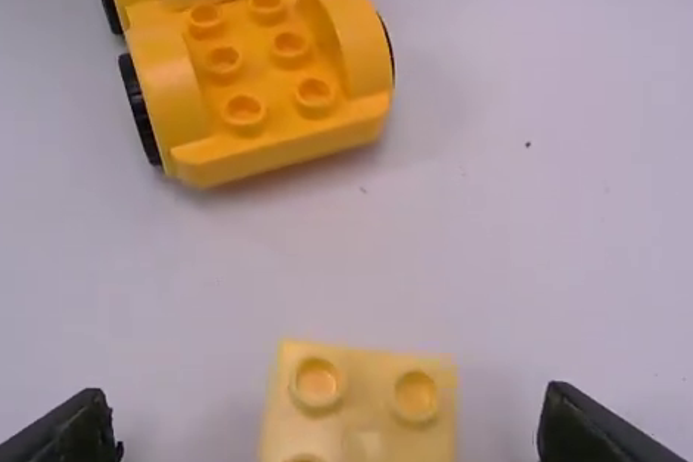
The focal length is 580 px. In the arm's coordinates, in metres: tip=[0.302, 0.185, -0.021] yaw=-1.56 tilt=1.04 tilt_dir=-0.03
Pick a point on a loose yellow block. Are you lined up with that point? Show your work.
Loose yellow block: at (359, 442)
Spot straight below the gripper: (327, 418)
Gap right in the image: about 0.005 m
Gap up in the image: about -0.004 m
Image right, in the arm's axes = (cos(yaw), sin(yaw)) = (cos(-1.56), sin(-1.56)) = (0.011, -1.000)
Image up, in the arm's axes = (-sin(yaw), cos(yaw)) = (1.000, 0.011)
Move = gap right * image right + gap up * image up = 0.005 * (0.011, -1.000) + (-0.004) * (1.000, 0.011) = (-0.004, -0.005) m
New position = tip + move = (0.302, 0.185) + (-0.004, -0.005) = (0.298, 0.180) m
Length of the move = sqrt((-0.004)^2 + (-0.005)^2) = 0.006 m
Lined up (within 0.02 m)? 0.006 < 0.02, so yes
